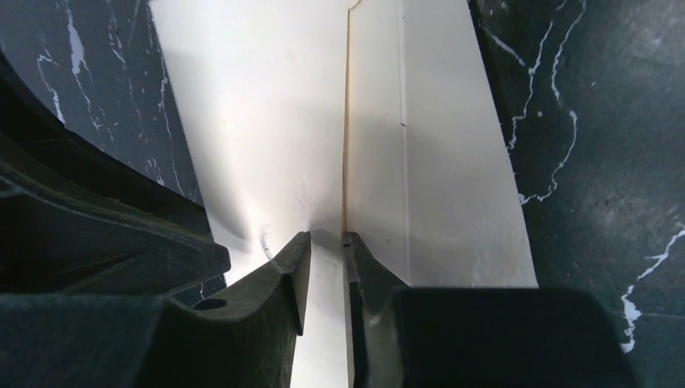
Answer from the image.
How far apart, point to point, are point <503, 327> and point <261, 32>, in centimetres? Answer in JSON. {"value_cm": 13.2}
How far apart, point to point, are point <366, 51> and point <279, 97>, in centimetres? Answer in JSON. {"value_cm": 4.1}
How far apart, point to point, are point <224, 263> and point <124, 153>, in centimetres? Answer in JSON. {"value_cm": 10.6}
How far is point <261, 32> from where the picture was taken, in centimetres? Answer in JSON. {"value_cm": 13.1}
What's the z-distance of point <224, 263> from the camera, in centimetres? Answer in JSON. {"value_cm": 16.4}
